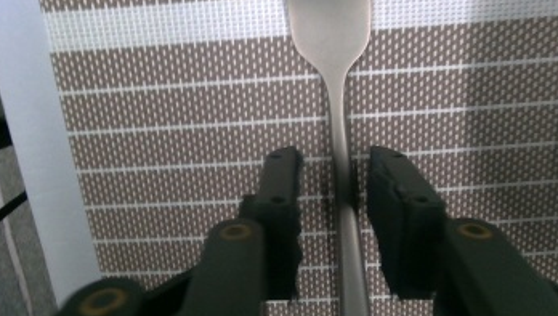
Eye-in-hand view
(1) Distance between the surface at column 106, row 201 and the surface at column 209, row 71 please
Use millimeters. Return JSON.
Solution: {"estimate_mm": 57}
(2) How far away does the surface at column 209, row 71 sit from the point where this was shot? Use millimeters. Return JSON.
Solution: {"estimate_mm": 106}
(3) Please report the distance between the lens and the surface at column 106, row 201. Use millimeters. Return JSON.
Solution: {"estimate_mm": 121}
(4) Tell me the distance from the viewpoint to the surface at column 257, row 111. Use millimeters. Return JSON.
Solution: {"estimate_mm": 108}
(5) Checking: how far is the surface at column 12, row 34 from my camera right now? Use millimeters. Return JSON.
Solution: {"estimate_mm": 108}
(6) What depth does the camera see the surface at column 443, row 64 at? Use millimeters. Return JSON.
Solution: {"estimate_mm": 99}
